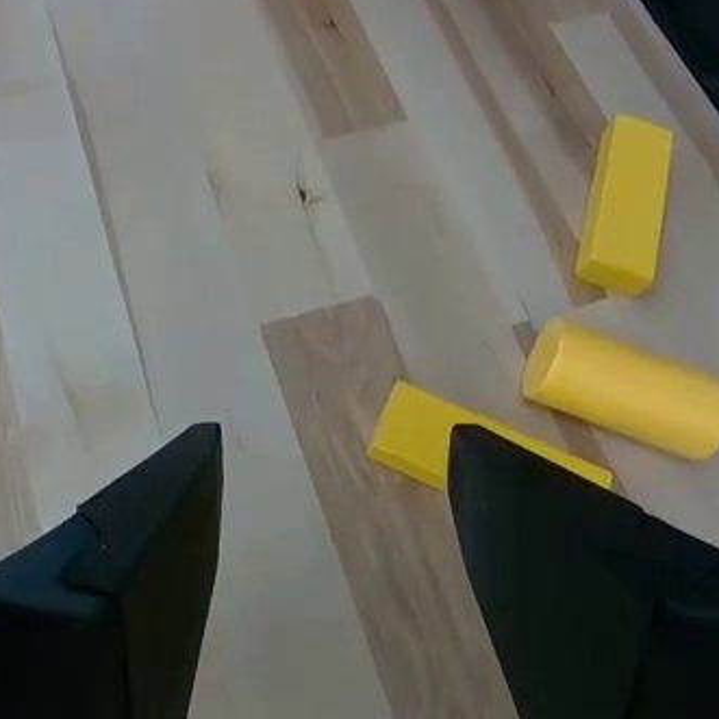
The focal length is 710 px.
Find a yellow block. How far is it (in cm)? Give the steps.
Location: (620, 248)
Opposite edges: (589, 198), (664, 212)
Apparent size = sqrt((664 - 589)**2 + (212 - 198)**2) = 76 px
Actual size ~ 2.8 cm
Depth = focal length * actual size / apparent size = 710 * 2.8 / 76 = 26.2 cm
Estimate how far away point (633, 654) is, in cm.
6.1
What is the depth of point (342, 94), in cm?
29.9
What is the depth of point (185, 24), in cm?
30.7
